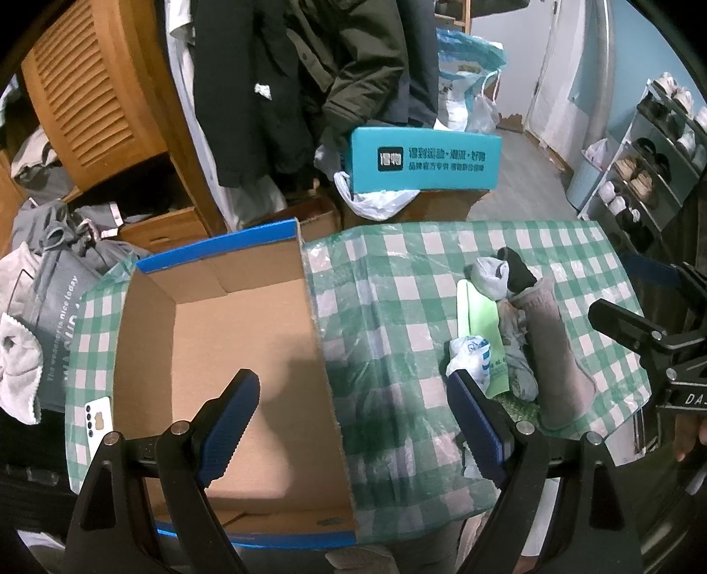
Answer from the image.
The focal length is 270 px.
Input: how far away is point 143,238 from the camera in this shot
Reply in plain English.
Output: The camera is separated from point 143,238 by 70.4 cm.
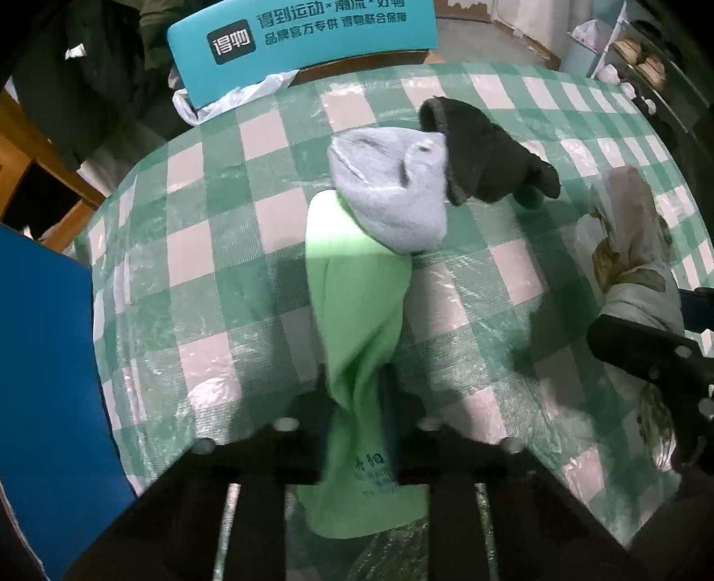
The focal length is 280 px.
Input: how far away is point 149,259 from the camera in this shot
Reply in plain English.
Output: The camera is separated from point 149,259 by 13.3 cm.
